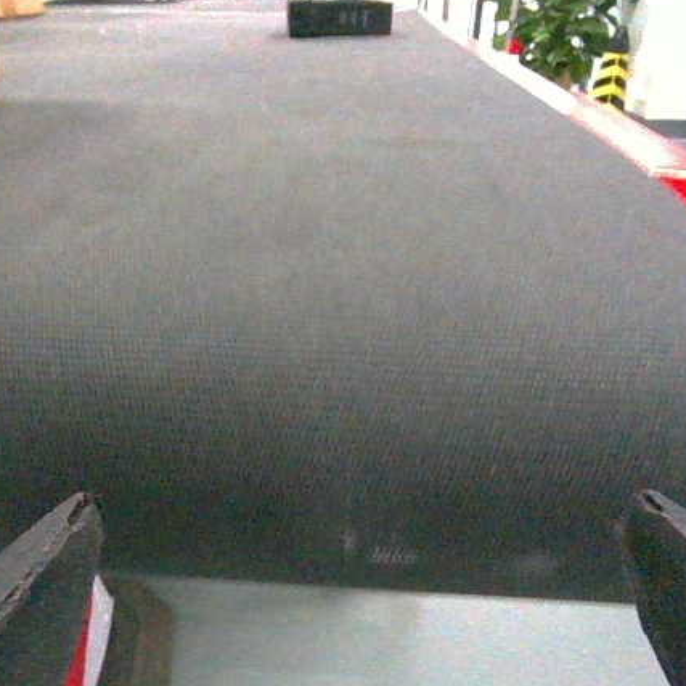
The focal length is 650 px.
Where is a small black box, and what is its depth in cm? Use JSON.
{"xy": [343, 15], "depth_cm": 87.3}
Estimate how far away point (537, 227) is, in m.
0.23
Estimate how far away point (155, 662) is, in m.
0.93
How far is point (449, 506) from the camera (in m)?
0.16
